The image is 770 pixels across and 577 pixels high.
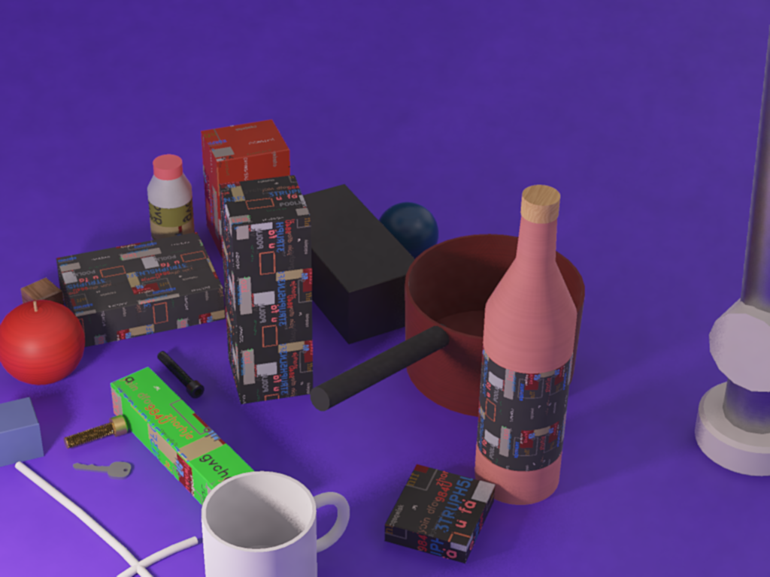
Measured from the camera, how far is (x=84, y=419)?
1.509m

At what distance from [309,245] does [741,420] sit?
41.8 cm

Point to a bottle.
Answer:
[170, 199]

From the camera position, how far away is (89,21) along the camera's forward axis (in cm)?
215.1

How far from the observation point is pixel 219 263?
1713 millimetres

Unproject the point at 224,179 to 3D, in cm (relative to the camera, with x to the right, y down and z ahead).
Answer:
(-16.5, -11.2, 166.3)

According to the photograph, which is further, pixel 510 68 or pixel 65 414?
pixel 510 68

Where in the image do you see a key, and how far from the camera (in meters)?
(111,470), 1.449 meters

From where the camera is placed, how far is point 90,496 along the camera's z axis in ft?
4.679

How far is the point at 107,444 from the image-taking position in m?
1.482

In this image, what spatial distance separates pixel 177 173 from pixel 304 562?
53.2cm

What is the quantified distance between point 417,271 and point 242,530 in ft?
1.107

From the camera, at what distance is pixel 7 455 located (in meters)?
1.450

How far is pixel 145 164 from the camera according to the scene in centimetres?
186.7

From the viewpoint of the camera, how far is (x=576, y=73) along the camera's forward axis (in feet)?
6.751

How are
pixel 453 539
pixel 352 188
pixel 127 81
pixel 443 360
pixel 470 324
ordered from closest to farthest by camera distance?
pixel 453 539
pixel 443 360
pixel 470 324
pixel 352 188
pixel 127 81

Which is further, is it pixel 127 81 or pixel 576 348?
pixel 127 81

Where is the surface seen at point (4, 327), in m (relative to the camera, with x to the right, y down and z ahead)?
(-0.356, 0.037, 1.514)

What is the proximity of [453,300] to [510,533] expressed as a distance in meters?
0.308
